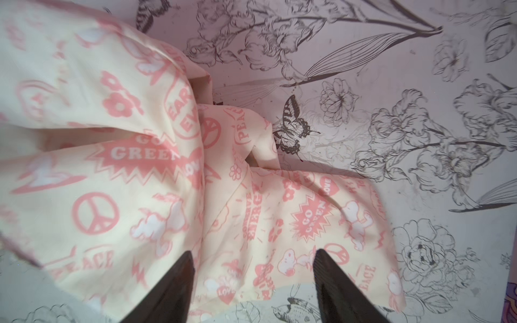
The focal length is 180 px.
### I want to know the distance between the gripper fingertips and the pink peace sign seen at [95, 214].
1: 12.4 centimetres 2: 25.7 centimetres
1

